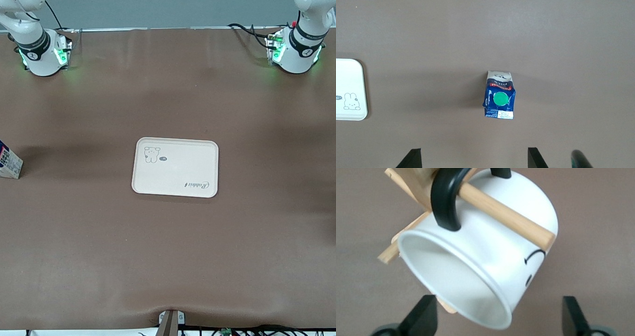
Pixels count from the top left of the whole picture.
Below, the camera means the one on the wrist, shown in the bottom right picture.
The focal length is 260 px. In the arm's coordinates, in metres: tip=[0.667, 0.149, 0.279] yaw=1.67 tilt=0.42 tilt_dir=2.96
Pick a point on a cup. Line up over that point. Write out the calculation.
Cup: at (492, 242)
Where the gripper would land: (497, 312)
Error right in the image ≈ -0.005 m
Error up in the image ≈ 0.042 m
Image right, in the arm's axes = (cos(yaw), sin(yaw)) = (cos(1.67), sin(1.67)) = (-0.099, 0.995)
Image up, in the arm's axes = (-sin(yaw), cos(yaw)) = (-0.995, -0.099)
Move = error right * image right + error up * image up = -0.005 * (-0.099, 0.995) + 0.042 * (-0.995, -0.099) = (-0.041, -0.009) m
Target = tip + move = (0.667, 0.149) + (-0.041, -0.009) = (0.626, 0.140) m
Distance to move = sqrt((-0.041)^2 + (-0.009)^2) = 0.042 m
Already lined up (within 0.02 m)? 0.042 >= 0.02, so no
